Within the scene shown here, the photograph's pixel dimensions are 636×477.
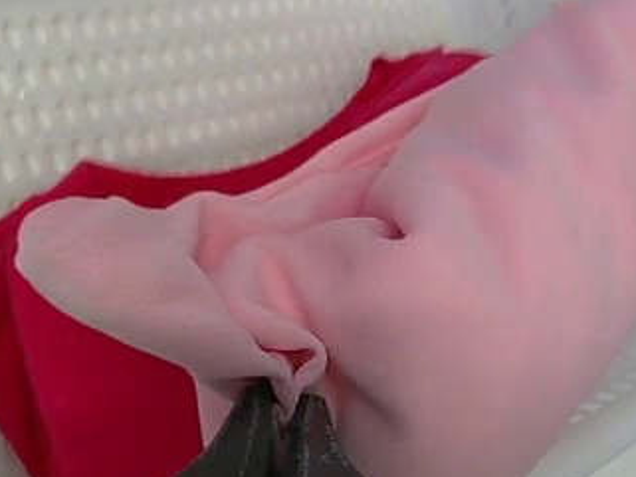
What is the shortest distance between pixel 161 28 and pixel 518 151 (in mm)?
188

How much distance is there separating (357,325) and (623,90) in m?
0.110

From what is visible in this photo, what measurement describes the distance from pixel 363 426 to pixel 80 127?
0.625ft

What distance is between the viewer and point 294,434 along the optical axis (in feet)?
0.387

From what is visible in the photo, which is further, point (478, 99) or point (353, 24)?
point (353, 24)

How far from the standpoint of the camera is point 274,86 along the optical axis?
350 mm

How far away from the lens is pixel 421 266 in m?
0.164

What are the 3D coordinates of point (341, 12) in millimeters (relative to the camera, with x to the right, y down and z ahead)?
(11, -105, 377)

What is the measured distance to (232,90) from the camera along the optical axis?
0.339 m

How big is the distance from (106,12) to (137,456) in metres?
0.175

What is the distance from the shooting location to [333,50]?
37.0cm

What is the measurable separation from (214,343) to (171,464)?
5.32 inches

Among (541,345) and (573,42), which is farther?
(573,42)

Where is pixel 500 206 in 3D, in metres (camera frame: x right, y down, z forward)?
(0.042, -0.007, 0.181)

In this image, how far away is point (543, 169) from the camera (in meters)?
0.191

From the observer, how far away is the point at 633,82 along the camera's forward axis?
21.7cm

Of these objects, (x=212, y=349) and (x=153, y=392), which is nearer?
(x=212, y=349)

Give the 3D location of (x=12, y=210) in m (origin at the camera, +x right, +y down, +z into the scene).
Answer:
(-0.106, -0.009, 0.272)

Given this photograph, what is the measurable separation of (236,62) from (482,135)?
6.80 inches

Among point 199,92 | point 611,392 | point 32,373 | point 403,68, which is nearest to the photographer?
point 32,373

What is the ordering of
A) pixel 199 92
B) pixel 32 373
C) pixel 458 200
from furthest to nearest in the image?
pixel 199 92
pixel 32 373
pixel 458 200

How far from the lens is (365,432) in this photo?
6.39 inches

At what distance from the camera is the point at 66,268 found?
0.152m
